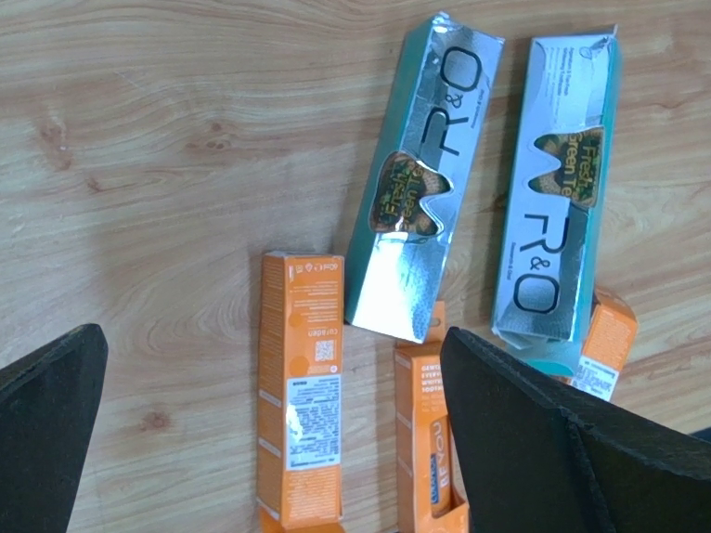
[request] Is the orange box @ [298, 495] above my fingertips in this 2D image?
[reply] No
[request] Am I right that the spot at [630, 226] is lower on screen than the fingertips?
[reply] No
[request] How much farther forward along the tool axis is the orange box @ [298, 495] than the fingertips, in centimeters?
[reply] 4.1 centimeters
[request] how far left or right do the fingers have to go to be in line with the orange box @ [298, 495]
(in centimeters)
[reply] Right by 1.3 centimeters
